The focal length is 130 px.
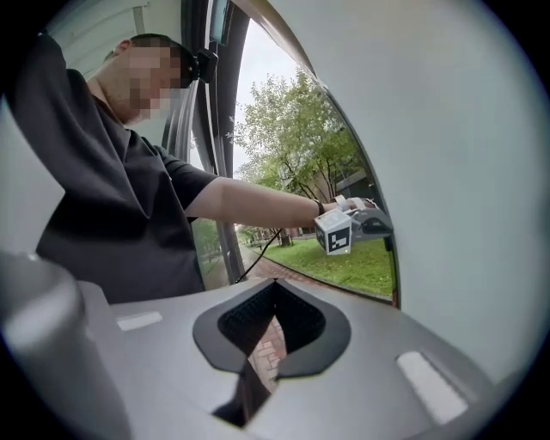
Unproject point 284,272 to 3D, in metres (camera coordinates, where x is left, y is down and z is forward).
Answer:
(-0.246, 1.568, 3.535)

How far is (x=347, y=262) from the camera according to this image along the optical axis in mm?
2768

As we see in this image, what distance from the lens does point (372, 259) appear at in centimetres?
234.3

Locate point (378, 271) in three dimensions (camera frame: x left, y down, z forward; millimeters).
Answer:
(-1779, 927, 1823)

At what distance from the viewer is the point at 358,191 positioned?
641.9 centimetres

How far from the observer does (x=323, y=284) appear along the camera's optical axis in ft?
7.272

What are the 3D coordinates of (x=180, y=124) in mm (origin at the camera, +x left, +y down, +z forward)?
(508, -501, 509)

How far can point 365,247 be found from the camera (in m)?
3.235

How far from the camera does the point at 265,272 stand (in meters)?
3.954

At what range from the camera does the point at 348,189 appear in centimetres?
709.3

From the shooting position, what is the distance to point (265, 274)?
151.03 inches

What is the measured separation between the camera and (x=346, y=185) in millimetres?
7133
